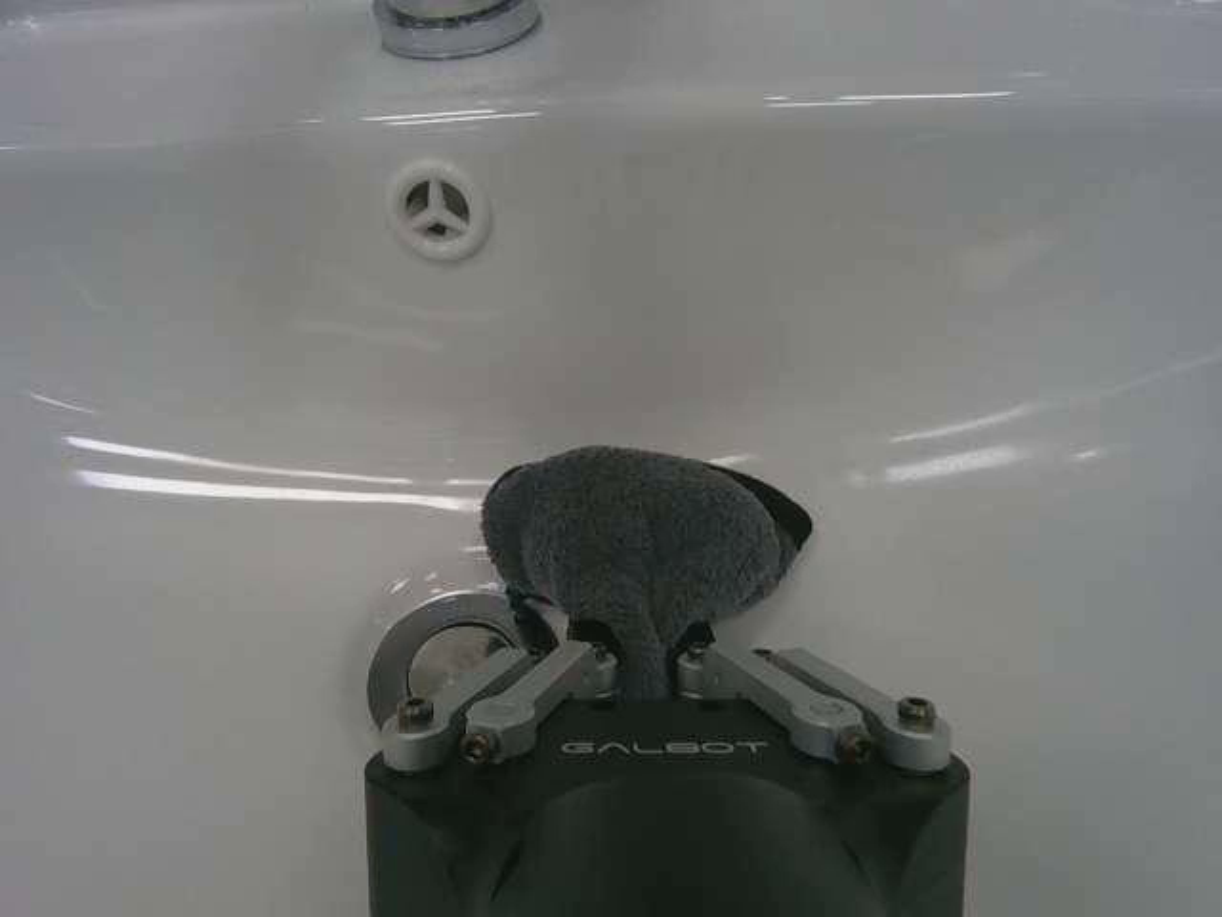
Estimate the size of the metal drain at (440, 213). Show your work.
Real size ≈ 3.0 cm
Opposite edges: (400, 172), (476, 249)
Apparent size = √((476 - 400)² + (249 - 172)²) = 108 px
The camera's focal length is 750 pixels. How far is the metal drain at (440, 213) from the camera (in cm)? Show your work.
Depth = focal length · real size / apparent size = 750 · 3.0 / 108 = 20.8 cm
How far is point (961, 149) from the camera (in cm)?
19.1
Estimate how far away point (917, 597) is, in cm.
22.8
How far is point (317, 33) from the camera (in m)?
0.235
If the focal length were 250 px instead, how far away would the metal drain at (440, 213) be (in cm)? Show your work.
Depth = focal length · real size / apparent size = 250 · 3.0 / 108 = 6.9 cm
